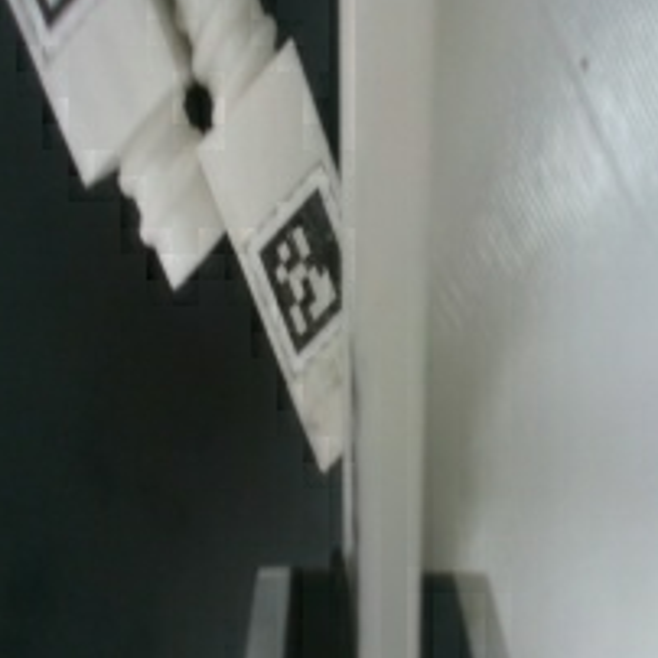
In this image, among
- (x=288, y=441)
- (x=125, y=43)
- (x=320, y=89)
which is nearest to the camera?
(x=125, y=43)

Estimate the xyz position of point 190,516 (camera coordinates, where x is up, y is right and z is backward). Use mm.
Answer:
(-38, -49, -184)

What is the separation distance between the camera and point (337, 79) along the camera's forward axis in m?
0.161

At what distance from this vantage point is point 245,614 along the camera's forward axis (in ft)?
0.626

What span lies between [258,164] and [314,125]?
0.052ft

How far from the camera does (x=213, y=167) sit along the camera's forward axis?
0.137m

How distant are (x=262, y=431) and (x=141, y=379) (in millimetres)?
42

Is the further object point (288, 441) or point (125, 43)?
point (288, 441)

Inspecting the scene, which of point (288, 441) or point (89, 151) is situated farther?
point (288, 441)

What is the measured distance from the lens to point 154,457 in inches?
7.09

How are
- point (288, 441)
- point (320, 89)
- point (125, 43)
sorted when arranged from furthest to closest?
point (288, 441) → point (320, 89) → point (125, 43)

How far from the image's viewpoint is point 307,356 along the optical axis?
0.146m

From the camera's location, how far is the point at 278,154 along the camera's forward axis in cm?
13.7

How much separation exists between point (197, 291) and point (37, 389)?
5.7 cm

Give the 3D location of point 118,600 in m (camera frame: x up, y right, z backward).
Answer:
(-0.055, -0.076, -0.188)

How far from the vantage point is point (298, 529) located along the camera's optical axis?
186mm

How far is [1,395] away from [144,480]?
0.049 m

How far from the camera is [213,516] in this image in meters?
0.184

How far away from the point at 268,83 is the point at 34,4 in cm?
5.9

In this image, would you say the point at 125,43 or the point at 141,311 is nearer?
the point at 125,43

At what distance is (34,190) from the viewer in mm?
164

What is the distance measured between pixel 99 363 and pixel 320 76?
9.1 cm

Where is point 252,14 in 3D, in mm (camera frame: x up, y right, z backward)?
(47, -20, -138)
